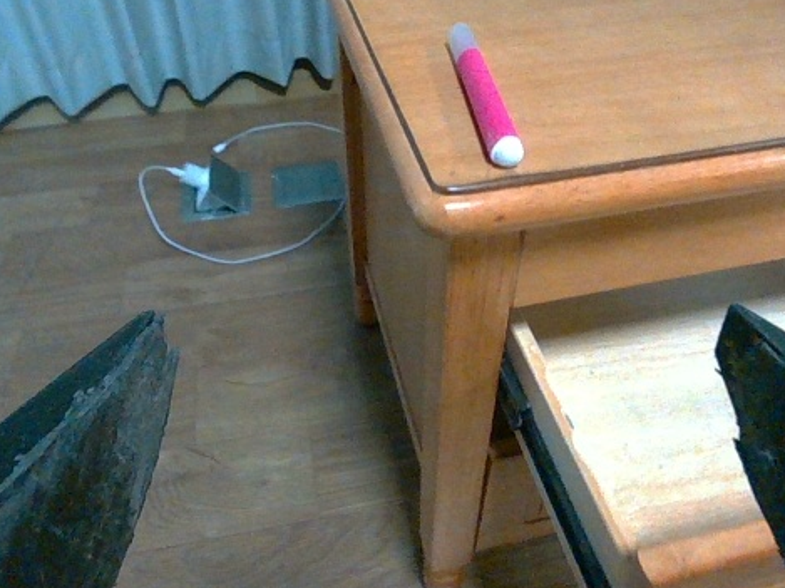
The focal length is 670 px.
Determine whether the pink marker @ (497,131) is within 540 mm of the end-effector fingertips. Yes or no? Yes
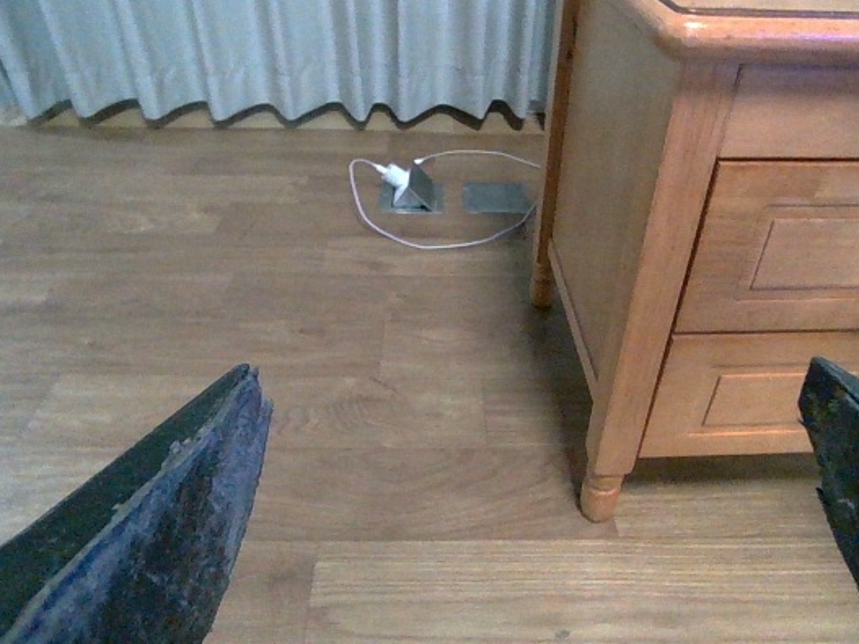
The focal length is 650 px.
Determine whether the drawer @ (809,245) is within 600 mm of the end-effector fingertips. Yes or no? Yes
